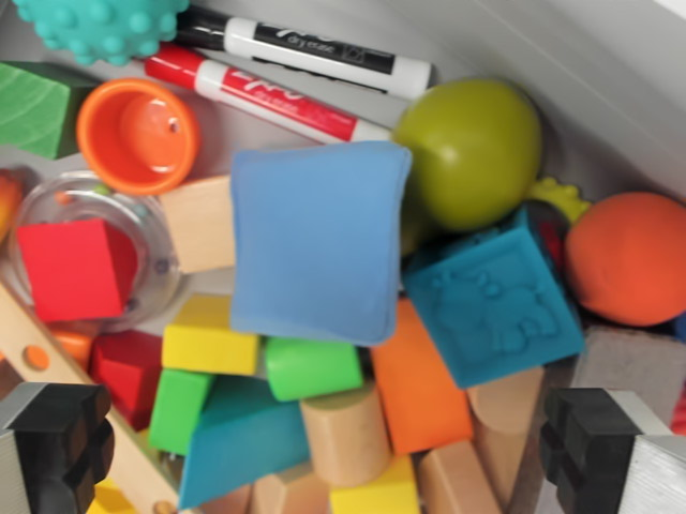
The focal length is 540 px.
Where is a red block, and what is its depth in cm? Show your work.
Position in the image: (81, 262)
Opposite edges: (74, 221), (84, 318)
Size in pixels = sqrt((84 - 74)^2 + (318 - 221)^2) = 98 px
Actual size: about 4.6 cm
Depth = focal length * actual size / size in pixels = 540 * 4.6 / 98 = 25.3 cm
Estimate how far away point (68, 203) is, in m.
0.270
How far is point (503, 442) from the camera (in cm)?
28.7
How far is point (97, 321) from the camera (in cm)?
28.9
